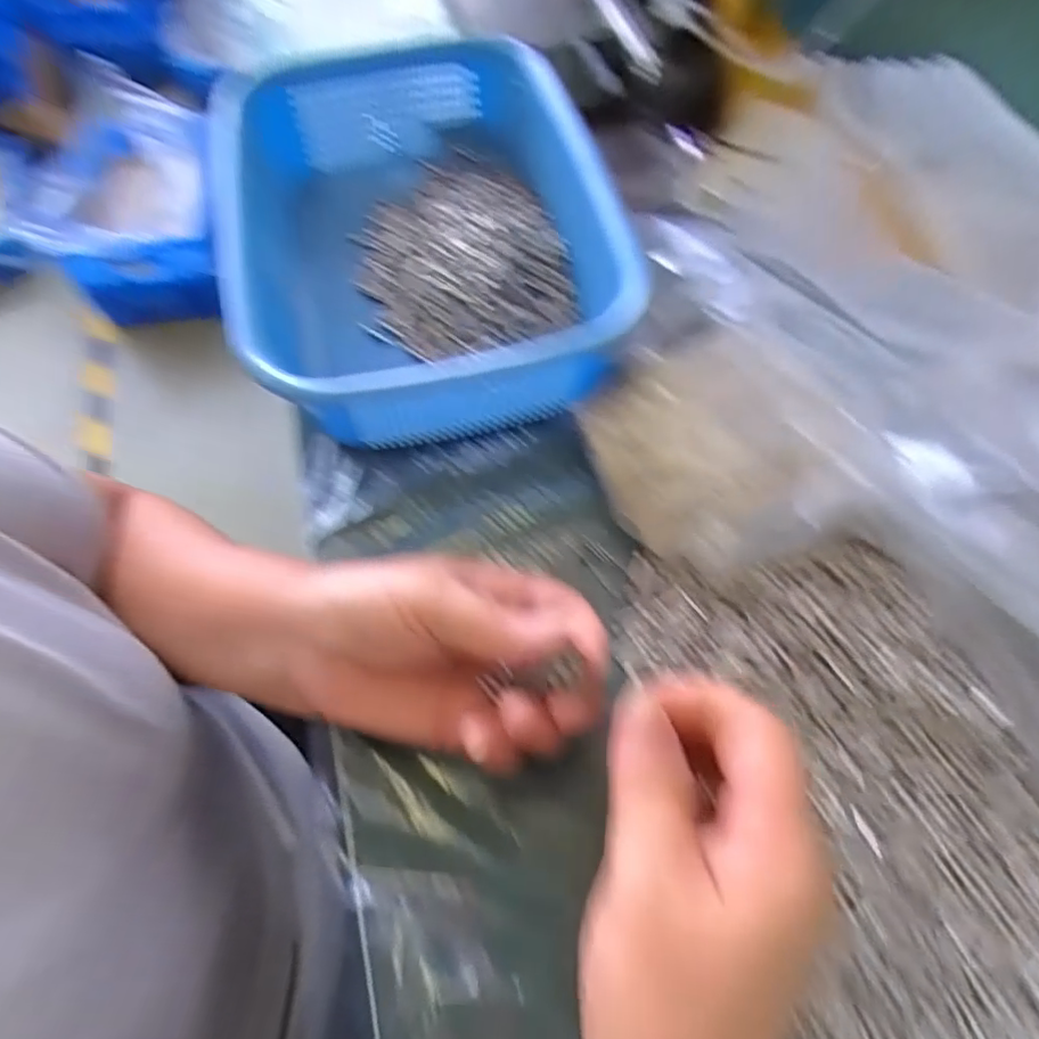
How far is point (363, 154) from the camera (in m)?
0.358
